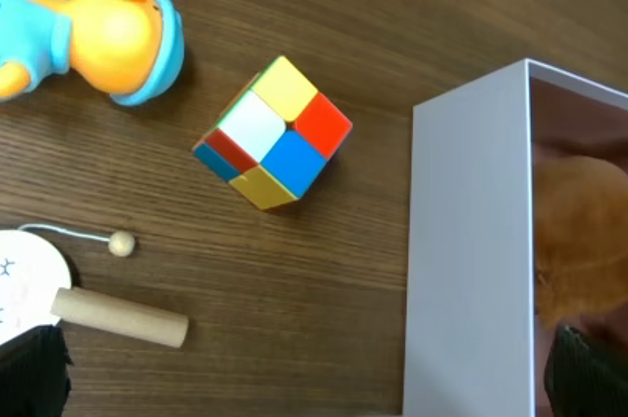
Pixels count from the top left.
<question>Is the colourful puzzle cube @ 274,139 sitting within 1 cm of the gripper's centerline?</question>
<answer>nope</answer>
<question>Do the jaws appear to the right of the wooden handle?</question>
<answer>yep</answer>
<question>Going from the small orange toy @ 0,34 to the brown plush @ 597,249, what are the camera-frame left/right, up/down and forward/back distances? Roughly is fine.</question>
<answer>right: 27 cm, down: 9 cm, forward: 9 cm</answer>
<question>To place the colourful puzzle cube @ 274,139 at the wooden handle, would a person move it down or up in the picture?</question>
<answer>down</answer>
